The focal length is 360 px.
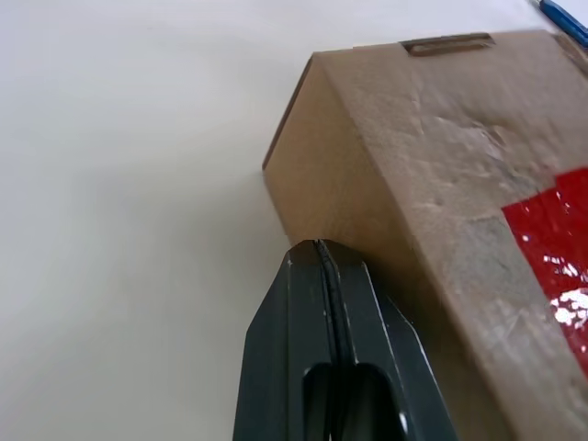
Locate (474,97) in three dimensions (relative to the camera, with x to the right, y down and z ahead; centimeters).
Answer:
(5.0, -3.4, 10.0)

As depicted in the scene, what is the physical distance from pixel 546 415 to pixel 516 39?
0.353ft

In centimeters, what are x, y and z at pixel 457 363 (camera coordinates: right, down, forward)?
(3.2, 2.8, 7.0)

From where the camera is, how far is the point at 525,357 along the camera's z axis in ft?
0.23

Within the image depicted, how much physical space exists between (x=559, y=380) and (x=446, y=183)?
0.149 feet

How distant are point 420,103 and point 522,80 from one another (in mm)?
40

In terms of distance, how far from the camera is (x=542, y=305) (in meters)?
0.08

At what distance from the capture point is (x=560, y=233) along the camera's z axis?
8.6 cm

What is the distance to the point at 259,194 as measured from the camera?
0.13m

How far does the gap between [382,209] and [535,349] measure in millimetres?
41

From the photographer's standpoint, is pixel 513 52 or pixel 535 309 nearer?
pixel 535 309

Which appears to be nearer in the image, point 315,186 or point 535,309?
point 535,309

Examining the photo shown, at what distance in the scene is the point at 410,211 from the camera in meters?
0.08

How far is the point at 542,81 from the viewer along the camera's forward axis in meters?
0.11

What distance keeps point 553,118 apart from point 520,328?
6.8 cm

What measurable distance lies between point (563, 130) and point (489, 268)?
5.8cm

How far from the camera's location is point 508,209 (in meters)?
0.09

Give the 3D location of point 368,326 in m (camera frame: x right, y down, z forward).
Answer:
(0.013, 0.018, 0.062)

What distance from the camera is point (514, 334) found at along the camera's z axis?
0.234ft

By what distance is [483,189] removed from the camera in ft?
0.28
